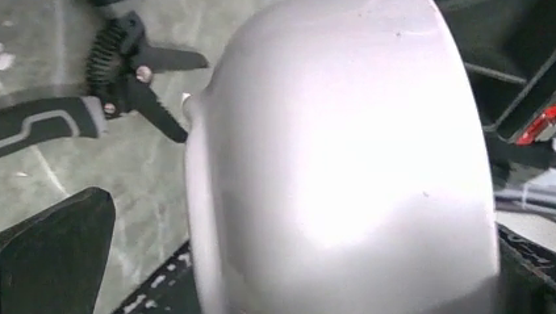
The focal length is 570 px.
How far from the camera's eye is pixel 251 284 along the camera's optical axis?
10.9 cm

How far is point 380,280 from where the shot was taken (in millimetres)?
101

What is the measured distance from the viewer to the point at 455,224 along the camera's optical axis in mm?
97

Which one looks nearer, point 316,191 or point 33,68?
point 316,191

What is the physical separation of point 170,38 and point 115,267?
0.12 meters

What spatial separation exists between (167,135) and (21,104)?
85 mm

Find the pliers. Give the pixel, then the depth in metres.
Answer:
(65, 105), 0.241 metres

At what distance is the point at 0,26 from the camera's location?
22.3 cm

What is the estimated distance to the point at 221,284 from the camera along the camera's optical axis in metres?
0.12

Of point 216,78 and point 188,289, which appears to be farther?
point 188,289

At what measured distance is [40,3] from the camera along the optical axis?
0.24m

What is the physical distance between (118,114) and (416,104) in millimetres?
196

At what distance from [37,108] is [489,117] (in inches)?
6.89

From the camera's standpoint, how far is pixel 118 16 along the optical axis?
25.9 cm

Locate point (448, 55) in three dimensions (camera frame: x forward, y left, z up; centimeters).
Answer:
(10.2, -3.1, 1.9)

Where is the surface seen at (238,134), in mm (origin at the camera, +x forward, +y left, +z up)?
(110, 7, 4)

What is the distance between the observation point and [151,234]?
0.30 meters

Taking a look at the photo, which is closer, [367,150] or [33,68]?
[367,150]
